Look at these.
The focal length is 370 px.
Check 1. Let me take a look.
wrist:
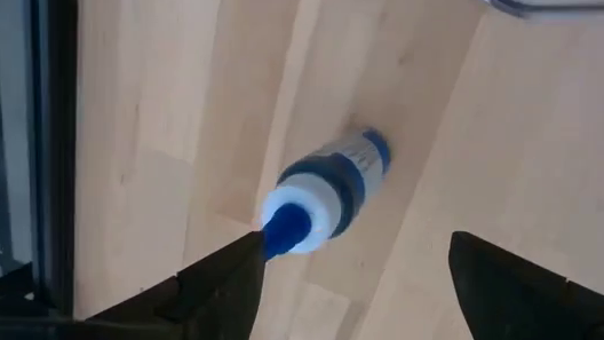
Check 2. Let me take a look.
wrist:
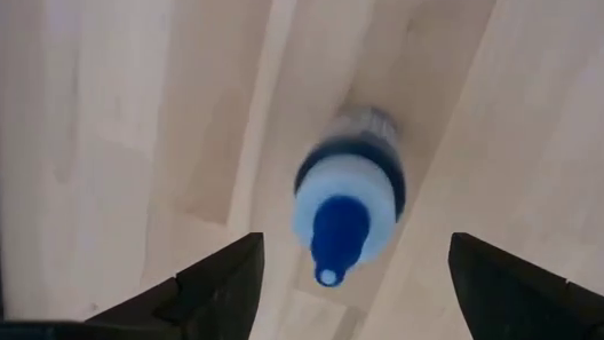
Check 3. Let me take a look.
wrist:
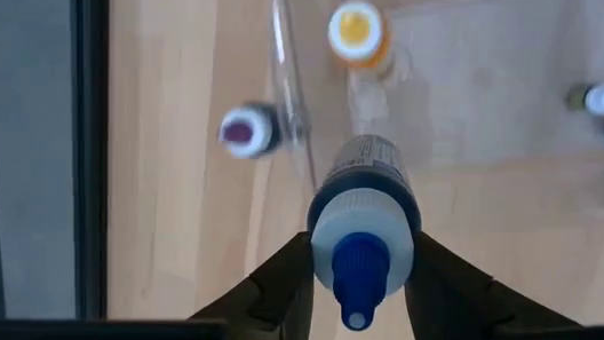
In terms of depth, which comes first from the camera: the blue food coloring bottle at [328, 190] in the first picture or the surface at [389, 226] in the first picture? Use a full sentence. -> Between the blue food coloring bottle at [328, 190] in the first picture and the surface at [389, 226] in the first picture, the one more in the foreground is the blue food coloring bottle at [328, 190] in the first picture.
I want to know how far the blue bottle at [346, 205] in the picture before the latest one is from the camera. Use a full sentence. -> The estimated depth of the blue bottle at [346, 205] in the picture before the latest one from the camera is 0.091 m.
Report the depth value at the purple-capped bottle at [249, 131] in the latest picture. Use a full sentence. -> Relative to the camera, the purple-capped bottle at [249, 131] in the latest picture sits at a depth of 0.216 m.
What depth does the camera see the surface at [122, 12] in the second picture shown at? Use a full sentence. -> The z-distance from the camera to the surface at [122, 12] in the second picture shown is 0.187 m.
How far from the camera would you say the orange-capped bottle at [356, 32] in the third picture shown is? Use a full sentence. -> The z-distance from the camera to the orange-capped bottle at [356, 32] in the third picture shown is 0.193 m.
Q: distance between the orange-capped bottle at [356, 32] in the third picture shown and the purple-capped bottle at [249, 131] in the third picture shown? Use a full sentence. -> The estimated distance from the purple-capped bottle at [249, 131] in the third picture shown to the orange-capped bottle at [356, 32] in the third picture shown is 0.079 m.
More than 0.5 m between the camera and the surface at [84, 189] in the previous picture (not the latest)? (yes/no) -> No
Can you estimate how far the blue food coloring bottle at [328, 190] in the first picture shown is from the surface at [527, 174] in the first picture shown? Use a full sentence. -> The direct distance between the surface at [527, 174] in the first picture shown and the blue food coloring bottle at [328, 190] in the first picture shown works out to 0.123 m.
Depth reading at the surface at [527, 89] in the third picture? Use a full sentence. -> The surface at [527, 89] in the third picture is at a depth of 0.259 m.
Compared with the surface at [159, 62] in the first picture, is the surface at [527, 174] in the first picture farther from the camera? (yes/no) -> No
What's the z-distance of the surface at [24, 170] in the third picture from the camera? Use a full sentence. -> The estimated depth of the surface at [24, 170] in the third picture from the camera is 1.258 m.
